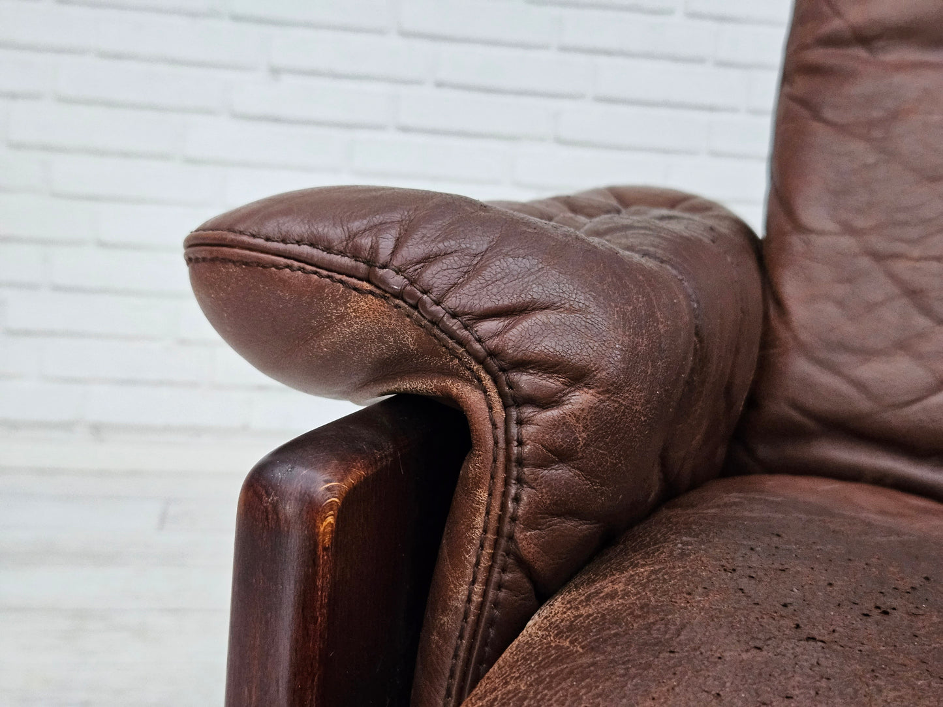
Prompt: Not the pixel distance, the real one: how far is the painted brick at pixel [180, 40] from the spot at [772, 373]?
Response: 1019 millimetres

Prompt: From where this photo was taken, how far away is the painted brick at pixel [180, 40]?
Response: 1718 millimetres

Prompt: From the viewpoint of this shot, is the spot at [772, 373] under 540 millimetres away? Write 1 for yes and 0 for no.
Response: 0

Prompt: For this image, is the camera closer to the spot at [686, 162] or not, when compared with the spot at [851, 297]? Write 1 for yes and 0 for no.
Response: 0

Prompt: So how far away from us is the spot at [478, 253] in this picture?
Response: 876 millimetres

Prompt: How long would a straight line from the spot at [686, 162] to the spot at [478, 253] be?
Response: 1013 millimetres

